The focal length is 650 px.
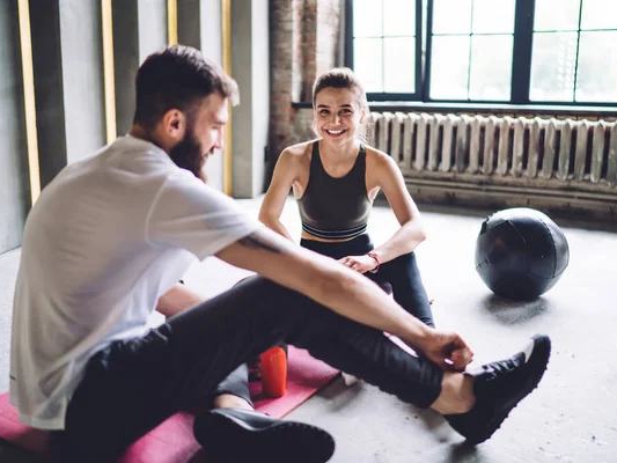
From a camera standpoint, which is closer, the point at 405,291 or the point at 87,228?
the point at 87,228

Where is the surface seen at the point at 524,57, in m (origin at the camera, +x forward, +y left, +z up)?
(5.44, -1.81, 1.46)

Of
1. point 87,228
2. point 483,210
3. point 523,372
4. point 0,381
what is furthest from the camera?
point 483,210

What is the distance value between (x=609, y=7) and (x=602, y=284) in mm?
2802

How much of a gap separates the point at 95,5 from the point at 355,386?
319 cm

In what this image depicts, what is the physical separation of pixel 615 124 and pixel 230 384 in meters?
4.17

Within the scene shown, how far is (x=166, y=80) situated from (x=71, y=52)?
9.55 feet

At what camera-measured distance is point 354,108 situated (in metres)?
2.54

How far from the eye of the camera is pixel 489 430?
173 cm

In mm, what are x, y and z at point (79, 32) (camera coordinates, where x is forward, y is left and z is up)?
(4033, 1429, 1238)

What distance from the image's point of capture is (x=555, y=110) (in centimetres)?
515

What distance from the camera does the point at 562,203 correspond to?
17.3 feet

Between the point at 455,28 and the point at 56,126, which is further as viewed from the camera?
the point at 455,28

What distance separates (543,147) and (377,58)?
5.89 feet

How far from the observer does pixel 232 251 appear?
1.34 meters

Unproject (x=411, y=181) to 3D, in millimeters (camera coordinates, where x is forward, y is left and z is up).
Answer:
(5782, -918, 449)

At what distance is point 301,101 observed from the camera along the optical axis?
6.08m

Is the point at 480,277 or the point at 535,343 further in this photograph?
the point at 480,277

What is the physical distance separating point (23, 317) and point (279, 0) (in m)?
4.85

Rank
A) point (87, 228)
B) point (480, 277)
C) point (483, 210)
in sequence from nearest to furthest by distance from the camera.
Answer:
point (87, 228) < point (480, 277) < point (483, 210)

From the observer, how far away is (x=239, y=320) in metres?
1.41

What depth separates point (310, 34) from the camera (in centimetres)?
588

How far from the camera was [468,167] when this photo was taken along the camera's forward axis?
18.0 feet
